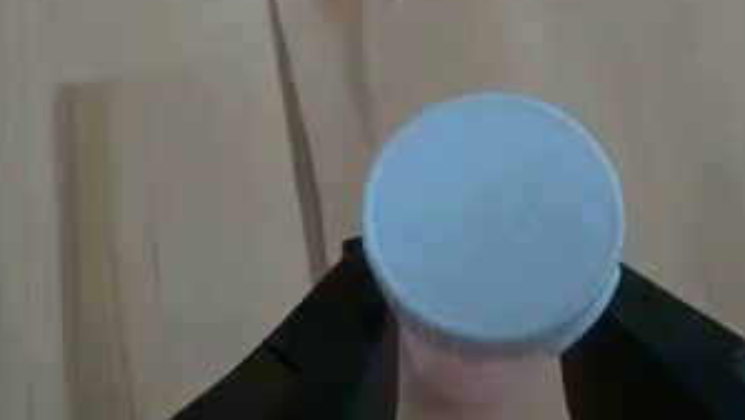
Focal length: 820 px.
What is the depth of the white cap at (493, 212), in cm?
8.4
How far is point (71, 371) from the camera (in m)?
0.14
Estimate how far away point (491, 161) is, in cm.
8.2
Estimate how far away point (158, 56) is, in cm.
15.7
